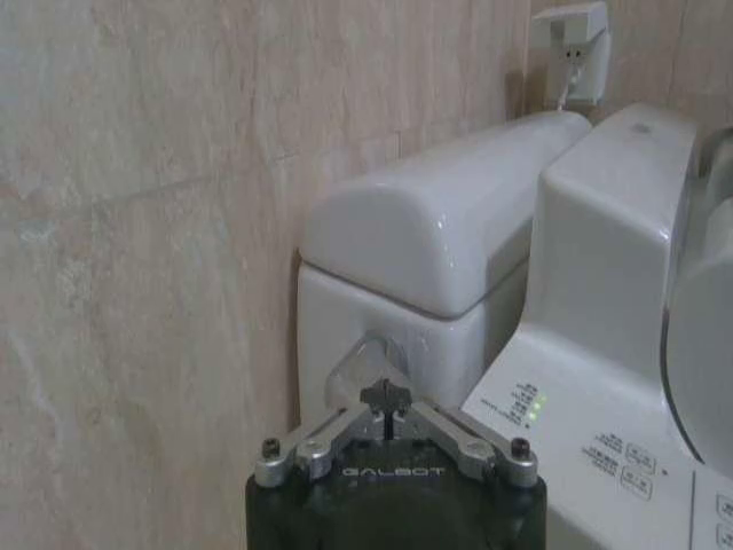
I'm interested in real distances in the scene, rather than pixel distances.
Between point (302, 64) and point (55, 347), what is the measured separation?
0.250 m

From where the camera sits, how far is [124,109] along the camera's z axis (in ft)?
0.783

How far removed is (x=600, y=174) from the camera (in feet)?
0.730

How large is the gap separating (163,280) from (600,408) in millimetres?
292

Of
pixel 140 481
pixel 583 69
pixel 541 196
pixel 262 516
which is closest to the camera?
pixel 262 516

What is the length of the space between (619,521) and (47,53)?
336mm

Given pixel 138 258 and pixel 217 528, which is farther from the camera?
pixel 217 528

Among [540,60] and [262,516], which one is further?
[540,60]

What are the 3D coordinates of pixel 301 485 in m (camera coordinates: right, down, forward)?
(-0.021, 0.047, 0.115)

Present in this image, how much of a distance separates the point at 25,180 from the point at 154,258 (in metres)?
0.076

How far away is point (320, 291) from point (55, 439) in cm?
19.1

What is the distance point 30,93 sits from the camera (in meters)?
0.205

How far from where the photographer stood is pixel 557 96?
28.64 inches

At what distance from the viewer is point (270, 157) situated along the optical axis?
329mm

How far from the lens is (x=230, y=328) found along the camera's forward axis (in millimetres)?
324

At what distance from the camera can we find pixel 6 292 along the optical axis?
0.210 m

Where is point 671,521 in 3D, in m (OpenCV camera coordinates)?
(0.127, 0.075, 0.155)

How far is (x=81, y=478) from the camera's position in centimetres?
25.4

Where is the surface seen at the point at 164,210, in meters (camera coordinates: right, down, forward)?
(-0.148, -0.039, 0.267)

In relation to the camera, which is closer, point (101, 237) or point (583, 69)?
point (101, 237)

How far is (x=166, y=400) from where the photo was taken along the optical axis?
0.953 feet

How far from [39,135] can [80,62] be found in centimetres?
4.0

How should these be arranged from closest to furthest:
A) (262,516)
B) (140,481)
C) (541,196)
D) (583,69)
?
(262,516) → (541,196) → (140,481) → (583,69)
